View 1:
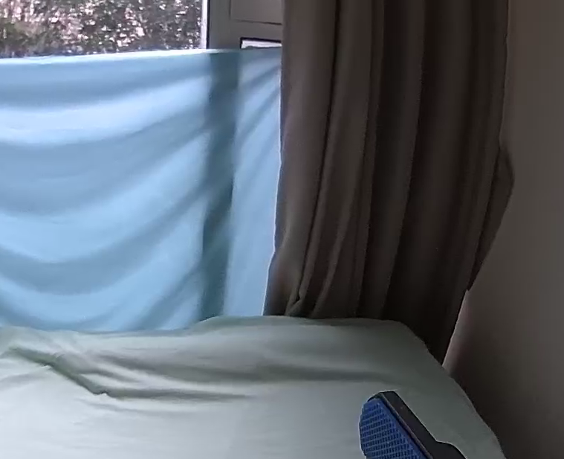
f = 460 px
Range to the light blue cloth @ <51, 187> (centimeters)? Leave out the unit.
96.7
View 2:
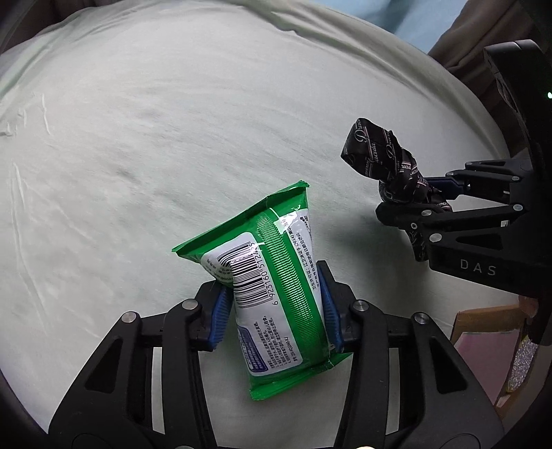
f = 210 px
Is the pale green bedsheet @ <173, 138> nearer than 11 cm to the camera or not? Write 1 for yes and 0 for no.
0
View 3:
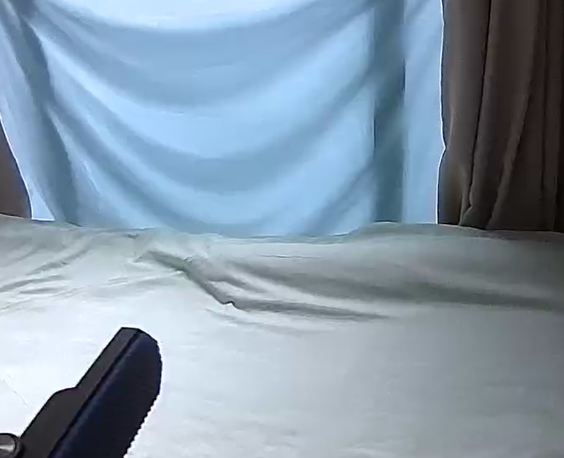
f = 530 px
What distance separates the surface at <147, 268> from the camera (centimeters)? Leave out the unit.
101.5
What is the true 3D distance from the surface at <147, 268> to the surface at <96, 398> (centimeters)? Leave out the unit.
94.0
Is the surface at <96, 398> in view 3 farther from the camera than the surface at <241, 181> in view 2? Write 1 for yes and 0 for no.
0
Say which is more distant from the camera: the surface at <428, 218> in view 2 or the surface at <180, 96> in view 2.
surface at <180, 96> in view 2
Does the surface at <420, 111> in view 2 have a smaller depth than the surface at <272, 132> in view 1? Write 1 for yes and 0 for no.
1
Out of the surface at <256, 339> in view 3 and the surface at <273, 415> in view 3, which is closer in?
surface at <273, 415> in view 3
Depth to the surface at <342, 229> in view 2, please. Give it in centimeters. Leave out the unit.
15.7
